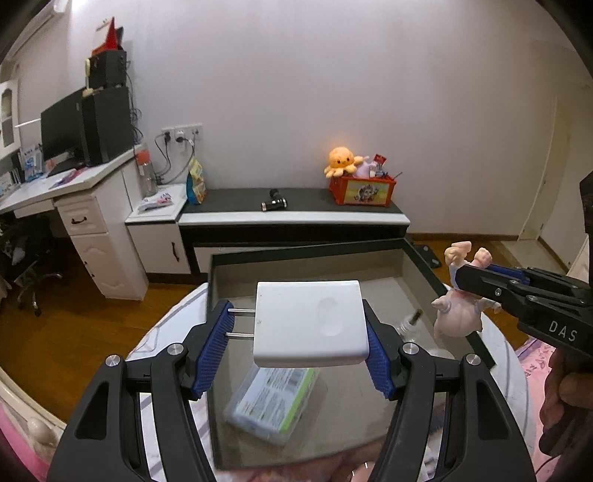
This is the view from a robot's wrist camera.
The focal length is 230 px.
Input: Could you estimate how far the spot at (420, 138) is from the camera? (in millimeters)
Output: 1223
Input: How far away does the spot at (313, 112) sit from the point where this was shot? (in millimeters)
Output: 1097
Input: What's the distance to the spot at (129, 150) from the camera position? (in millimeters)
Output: 905
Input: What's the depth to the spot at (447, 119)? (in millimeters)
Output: 1136
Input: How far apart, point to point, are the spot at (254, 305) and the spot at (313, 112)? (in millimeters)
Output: 1135
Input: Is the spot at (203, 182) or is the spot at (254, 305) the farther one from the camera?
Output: spot at (203, 182)
